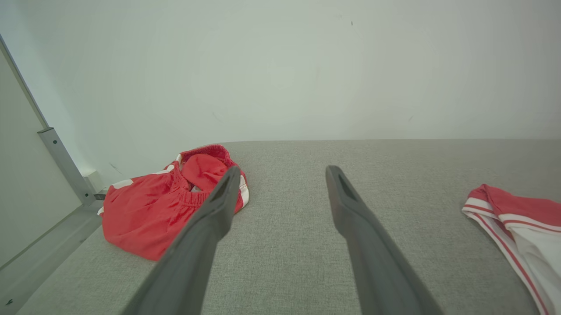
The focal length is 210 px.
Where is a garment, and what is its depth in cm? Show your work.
Location: (152, 201)
Opposite edges: (116, 245), (196, 148)
Span in the image = sqrt((196 - 116)^2 + (245 - 148)^2) = 126 px
Actual span ≈ 18.4 cm
Depth = focal length * actual span / span in the image = 210 * 18.4 / 126 = 30.7 cm
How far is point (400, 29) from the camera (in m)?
0.503
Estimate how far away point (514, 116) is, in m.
0.552
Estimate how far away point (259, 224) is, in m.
0.268
